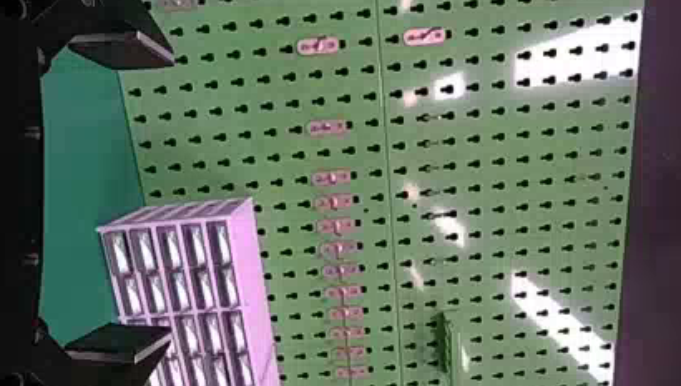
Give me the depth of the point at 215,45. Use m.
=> around 0.666 m
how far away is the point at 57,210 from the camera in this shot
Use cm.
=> around 50.7 cm
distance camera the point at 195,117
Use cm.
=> around 69.4 cm
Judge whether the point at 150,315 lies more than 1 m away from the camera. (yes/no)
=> no
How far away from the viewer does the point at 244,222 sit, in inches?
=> around 26.0 in
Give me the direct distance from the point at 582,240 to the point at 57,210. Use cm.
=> around 94.9 cm
